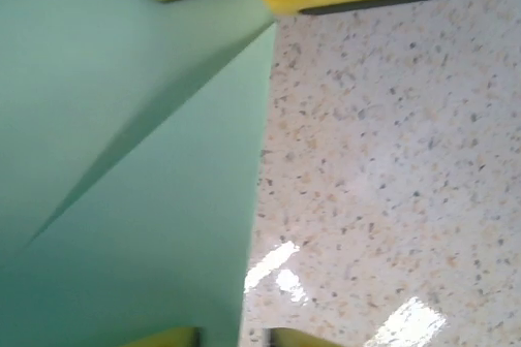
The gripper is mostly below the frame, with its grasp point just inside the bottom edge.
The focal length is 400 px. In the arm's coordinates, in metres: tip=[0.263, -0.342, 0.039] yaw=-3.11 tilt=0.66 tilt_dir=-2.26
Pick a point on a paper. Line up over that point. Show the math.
Paper: at (106, 158)
Spot straight below the gripper: (192, 315)
Offset right in the image ≈ -0.027 m
Offset up in the image ≈ 0.043 m
Image right, in the arm's axes = (cos(yaw), sin(yaw)) = (cos(-3.11), sin(-3.11)) = (-1.000, -0.032)
Image up, in the arm's axes = (-sin(yaw), cos(yaw)) = (0.032, -1.000)
Move = offset right * image right + offset up * image up = -0.027 * (-1.000, -0.032) + 0.043 * (0.032, -1.000) = (0.028, -0.042) m
Target = tip + move = (0.263, -0.342) + (0.028, -0.042) = (0.291, -0.384) m
Length of the move = sqrt(0.028^2 + (-0.042)^2) = 0.050 m
Lined up before the move (within 0.02 m)? 0.050 >= 0.02, so no
